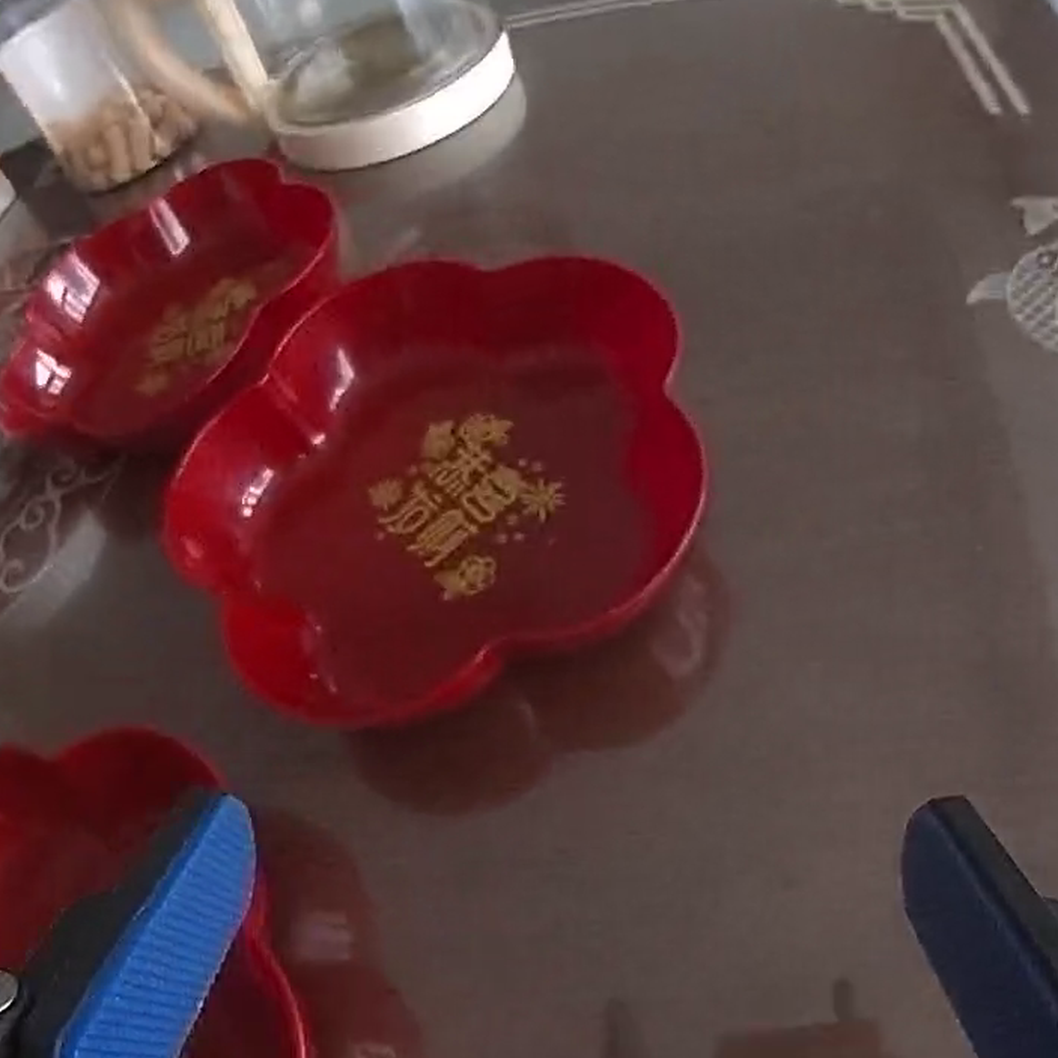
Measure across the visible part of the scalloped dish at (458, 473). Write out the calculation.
Physical span ≈ 16.7 cm
Edges: (200, 586), (673, 371)
Apparent span = √((673 − 200)² + (586 − 371)²) = 520 px
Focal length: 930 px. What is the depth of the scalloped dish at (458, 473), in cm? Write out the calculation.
Distance from the camera = focal length × physical span ÷ apparent span = 930 × 16.7 ÷ 520 = 29.9 cm
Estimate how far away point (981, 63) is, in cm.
39.4
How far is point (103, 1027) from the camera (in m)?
0.069
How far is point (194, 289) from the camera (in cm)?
41.7
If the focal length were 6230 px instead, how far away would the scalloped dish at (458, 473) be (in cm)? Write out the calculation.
Distance from the camera = focal length × physical span ÷ apparent span = 6230 × 16.7 ÷ 520 = 200.1 cm
